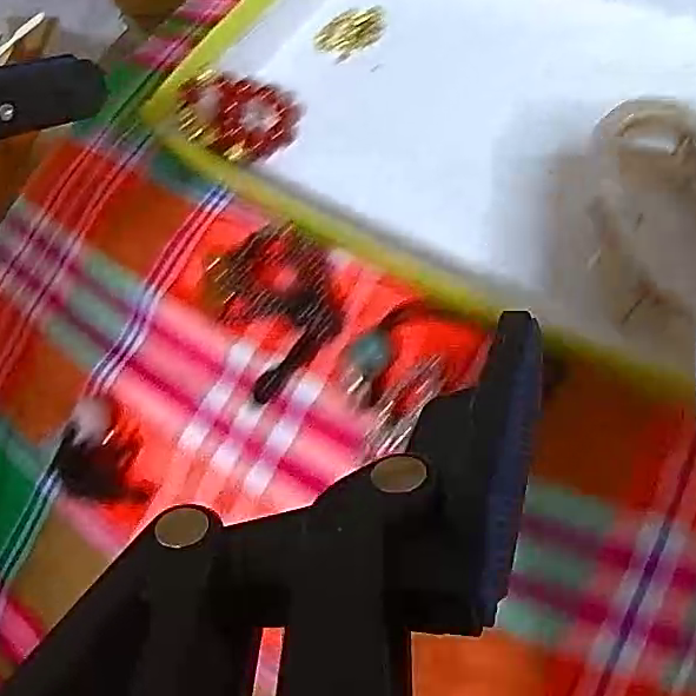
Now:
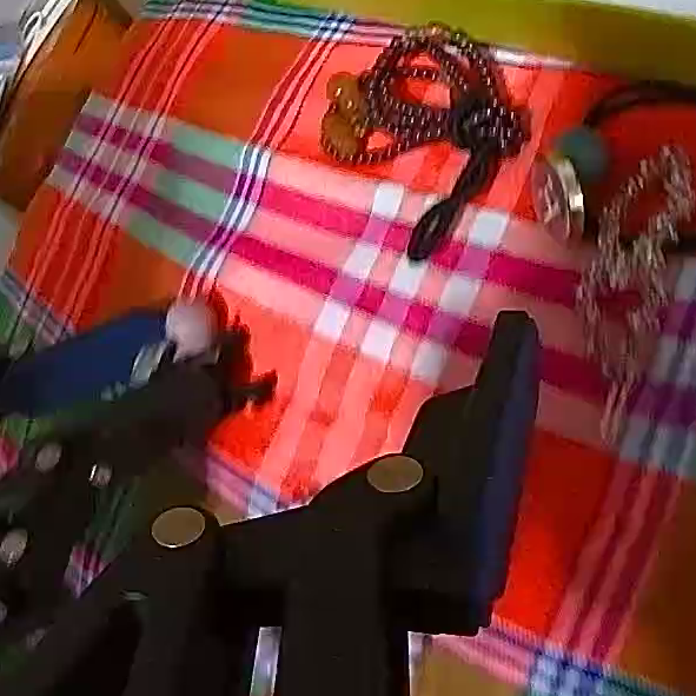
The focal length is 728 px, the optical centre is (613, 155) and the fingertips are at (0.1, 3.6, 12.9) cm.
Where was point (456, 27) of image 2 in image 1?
[306, 227]
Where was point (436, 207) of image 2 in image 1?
[273, 369]
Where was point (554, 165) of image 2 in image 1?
[352, 358]
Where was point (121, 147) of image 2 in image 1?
[44, 254]
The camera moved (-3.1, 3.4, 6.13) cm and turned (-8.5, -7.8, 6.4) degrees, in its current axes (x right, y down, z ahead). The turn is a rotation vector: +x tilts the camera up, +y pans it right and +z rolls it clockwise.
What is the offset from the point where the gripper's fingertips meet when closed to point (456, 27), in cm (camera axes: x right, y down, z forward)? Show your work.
Same point in image 1: (306, 227)
Lens distortion: too large to triangulate
Depth: about 18.9 cm
Right of the camera = (x - centre x) * depth / focal length = (456 - 613) * 18.9 / 728 = -4.1 cm
Down from the camera = (y - centre y) * depth / focal length = (27 - 155) * 18.9 / 728 = -3.3 cm
Offset = (right, down, depth) - fingertips = (-4.1, -3.3, 18.9) - (0.1, 3.6, 12.9) = (-4.2, -6.9, 6.0) cm
If I closed now, would that point be between the fingertips? no
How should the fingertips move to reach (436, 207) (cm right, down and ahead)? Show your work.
Same point in image 1: (273, 369)
Lens distortion: too large to triangulate
Depth: about 17.0 cm
Right of the camera = (x - centre x) * depth / focal length = (436 - 613) * 17.0 / 728 = -4.1 cm
Down from the camera = (y - centre y) * depth / focal length = (207 - 155) * 17.0 / 728 = 1.2 cm
Offset = (right, down, depth) - fingertips = (-4.1, 1.2, 17.0) - (0.1, 3.6, 12.9) = (-4.2, -2.4, 4.1) cm
If I closed now, would that point be between the fingertips? no
